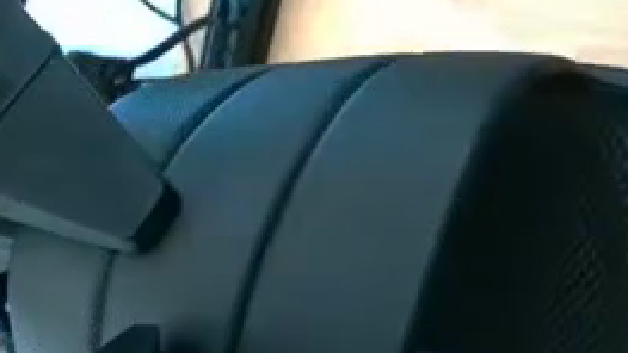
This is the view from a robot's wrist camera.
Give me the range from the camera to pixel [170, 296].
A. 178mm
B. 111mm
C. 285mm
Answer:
B.
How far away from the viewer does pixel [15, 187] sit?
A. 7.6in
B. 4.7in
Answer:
B.
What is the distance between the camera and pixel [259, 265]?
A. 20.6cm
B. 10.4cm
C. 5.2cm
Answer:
B.
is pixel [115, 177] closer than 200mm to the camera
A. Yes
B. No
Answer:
A.
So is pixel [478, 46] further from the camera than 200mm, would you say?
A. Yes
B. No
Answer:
A.
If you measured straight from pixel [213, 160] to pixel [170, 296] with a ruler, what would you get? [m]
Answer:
0.022m
